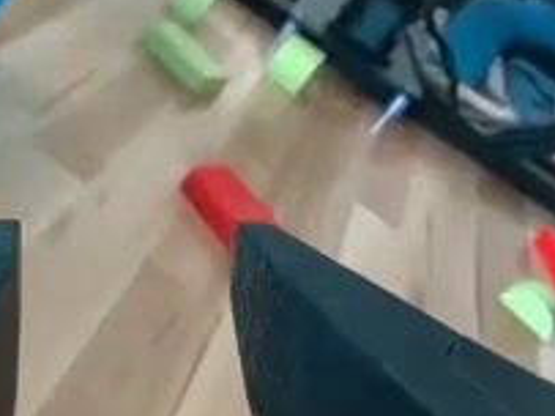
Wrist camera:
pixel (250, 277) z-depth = 10.2 centimetres
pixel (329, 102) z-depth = 70.9 centimetres
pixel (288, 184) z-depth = 56.3 centimetres
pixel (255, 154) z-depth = 56.7 centimetres
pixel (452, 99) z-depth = 79.0 centimetres
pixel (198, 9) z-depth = 67.2 centimetres
